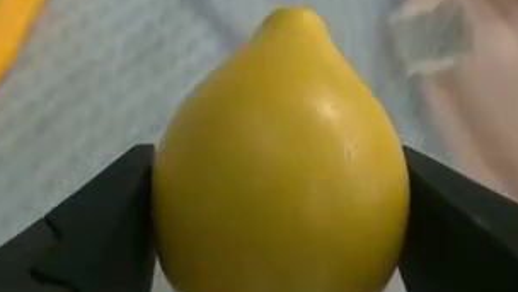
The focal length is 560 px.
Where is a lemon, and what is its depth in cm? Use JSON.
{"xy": [278, 173], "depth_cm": 7.8}
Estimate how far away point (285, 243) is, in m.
0.076
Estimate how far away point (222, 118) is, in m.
0.083
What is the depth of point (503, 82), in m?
0.204
